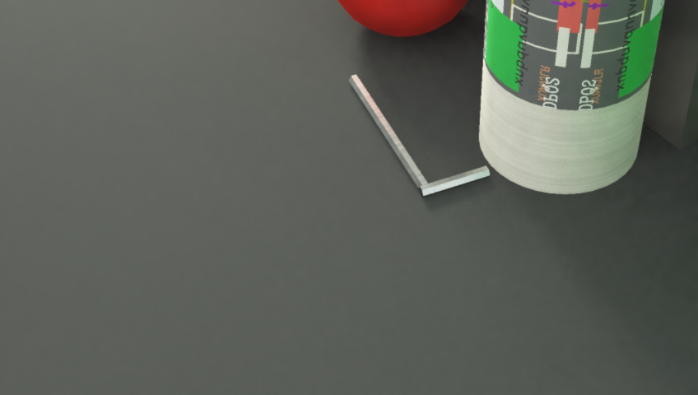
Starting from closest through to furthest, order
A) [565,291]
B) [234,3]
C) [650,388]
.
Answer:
[650,388]
[565,291]
[234,3]

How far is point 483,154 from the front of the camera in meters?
0.47

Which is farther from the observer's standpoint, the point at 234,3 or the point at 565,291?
the point at 234,3

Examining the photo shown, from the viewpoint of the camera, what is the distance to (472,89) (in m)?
0.50

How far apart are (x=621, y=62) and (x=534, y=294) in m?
0.08

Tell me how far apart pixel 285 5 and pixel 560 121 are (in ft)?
0.53

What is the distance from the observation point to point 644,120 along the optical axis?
482 millimetres

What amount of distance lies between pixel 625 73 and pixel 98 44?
22.6 centimetres

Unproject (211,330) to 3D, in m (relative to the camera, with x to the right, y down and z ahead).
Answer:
(-0.046, 0.044, 0.417)

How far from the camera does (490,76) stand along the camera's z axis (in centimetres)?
44.5

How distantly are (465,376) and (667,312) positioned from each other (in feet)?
0.24

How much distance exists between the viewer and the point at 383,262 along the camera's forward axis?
43.6 centimetres

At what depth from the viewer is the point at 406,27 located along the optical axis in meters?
0.50

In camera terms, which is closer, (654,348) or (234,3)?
(654,348)

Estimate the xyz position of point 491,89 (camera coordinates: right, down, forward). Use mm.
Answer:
(51, -38, 447)

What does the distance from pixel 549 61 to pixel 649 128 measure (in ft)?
0.27

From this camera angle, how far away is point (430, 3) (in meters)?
0.49

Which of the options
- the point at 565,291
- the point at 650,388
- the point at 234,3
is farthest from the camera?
the point at 234,3

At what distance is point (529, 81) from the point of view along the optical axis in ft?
1.40

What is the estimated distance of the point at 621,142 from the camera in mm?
448

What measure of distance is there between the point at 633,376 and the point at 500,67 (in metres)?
0.11

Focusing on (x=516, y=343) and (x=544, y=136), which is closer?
(x=516, y=343)

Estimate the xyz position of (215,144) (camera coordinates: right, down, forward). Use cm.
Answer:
(-5.1, -2.0, 48.2)
